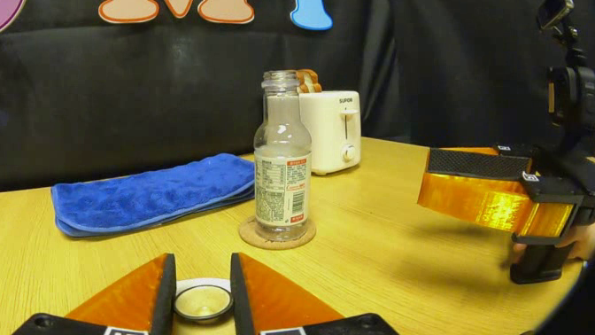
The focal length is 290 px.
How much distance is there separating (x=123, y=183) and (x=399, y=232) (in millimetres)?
413

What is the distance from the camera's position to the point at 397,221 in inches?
13.71

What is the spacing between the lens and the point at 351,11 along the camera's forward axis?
71.6cm

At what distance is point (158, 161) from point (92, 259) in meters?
0.329

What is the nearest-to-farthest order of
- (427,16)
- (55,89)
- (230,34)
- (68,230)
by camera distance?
1. (68,230)
2. (55,89)
3. (230,34)
4. (427,16)

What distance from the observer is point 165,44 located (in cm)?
44.9

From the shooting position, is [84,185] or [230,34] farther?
[230,34]

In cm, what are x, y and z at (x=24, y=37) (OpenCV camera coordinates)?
(-45.9, -25.6, 26.9)

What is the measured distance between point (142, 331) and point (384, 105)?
3.096 ft

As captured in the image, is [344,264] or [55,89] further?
[55,89]

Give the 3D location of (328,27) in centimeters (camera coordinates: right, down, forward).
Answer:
(10.7, -40.8, 67.6)

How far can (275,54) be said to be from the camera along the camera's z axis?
0.604 m

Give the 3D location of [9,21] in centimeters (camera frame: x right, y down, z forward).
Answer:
(-44.4, -26.7, 21.5)

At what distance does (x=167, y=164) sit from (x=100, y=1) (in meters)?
0.401

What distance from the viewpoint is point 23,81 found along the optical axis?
0.300 m

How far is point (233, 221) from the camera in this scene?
35.1 cm

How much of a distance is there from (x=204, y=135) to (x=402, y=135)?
2.392 feet

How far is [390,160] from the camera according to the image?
0.619 metres

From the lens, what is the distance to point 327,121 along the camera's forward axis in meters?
0.481

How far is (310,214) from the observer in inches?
14.68

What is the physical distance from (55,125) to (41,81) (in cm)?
10.1

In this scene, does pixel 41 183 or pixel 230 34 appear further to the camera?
pixel 230 34

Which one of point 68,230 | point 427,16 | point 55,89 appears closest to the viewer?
point 68,230
